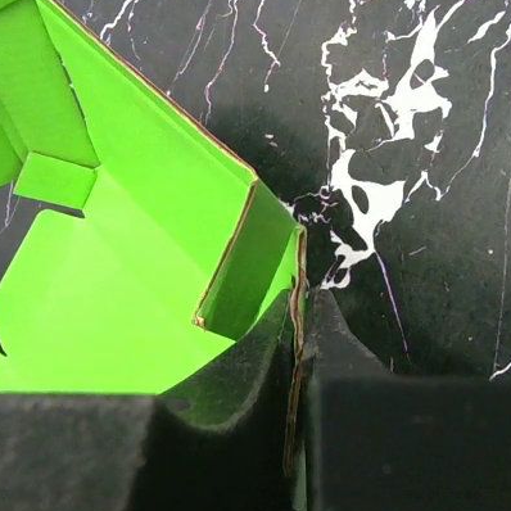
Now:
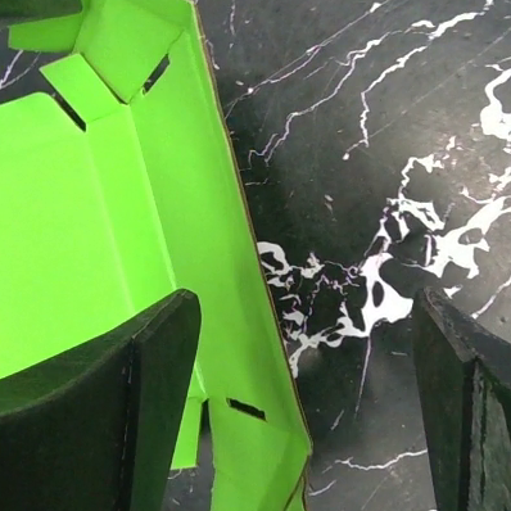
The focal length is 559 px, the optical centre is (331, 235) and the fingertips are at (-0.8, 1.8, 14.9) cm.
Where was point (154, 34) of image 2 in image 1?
[27, 43]
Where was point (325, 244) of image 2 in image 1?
[287, 183]
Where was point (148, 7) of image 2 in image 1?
out of view
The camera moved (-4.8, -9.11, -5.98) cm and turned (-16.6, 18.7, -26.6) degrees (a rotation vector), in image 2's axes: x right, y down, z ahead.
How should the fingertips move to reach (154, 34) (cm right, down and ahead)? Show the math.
Same point in image 1: (27, 43)
Lens distortion: small
With the camera's turn undone = (27, 43) rotated by (16.6, -18.7, 26.6) degrees = (-136, -507)
Parallax in y = -507 - 34 = -541 px
Pixels from centre = -507 - 235 = -742 px
Depth = (focal length * move down - pixels from centre * move ahead) / parallax = (559 * (-9.11) - (-742) * (-5.98)) / (-541) = (-5092.49 - 4437.16) / (-541) = -9529.65 / (-541) = 17.6 cm
Right of the camera = (x - centre x) * depth / focal length = (154 - 331) * 17.6 / 559 = -5.6 cm
Down from the camera = (y - centre y) * depth / focal length = (34 - 235) * 17.6 / 559 = -6.3 cm
Offset = (right, down, depth) - fingertips = (-5.6, -6.3, 17.6) - (-0.8, 1.8, 14.9) = (-4.8, -8.1, 2.7) cm
Between the fingers? no
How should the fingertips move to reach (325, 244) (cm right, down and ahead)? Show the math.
Same point in image 1: (287, 183)
Lens distortion: small
With the camera's turn undone = (287, 183) rotated by (16.6, -18.7, 26.6) degrees = (161, -60)
Parallax in y = -60 - 244 = -304 px
Pixels from centre = -60 - 235 = -295 px
Depth = (focal length * move down - pixels from centre * move ahead) / parallax = (559 * (-9.11) - (-295) * (-5.98)) / (-304) = (-5092.49 - 1764.1) / (-304) = -6856.59 / (-304) = 22.6 cm
Right of the camera = (x - centre x) * depth / focal length = (325 - 331) * 22.6 / 559 = -0.2 cm
Down from the camera = (y - centre y) * depth / focal length = (244 - 235) * 22.6 / 559 = 0.4 cm
Offset = (right, down, depth) - fingertips = (-0.2, 0.4, 22.6) - (-0.8, 1.8, 14.9) = (0.6, -1.4, 7.7) cm
Between the fingers? no
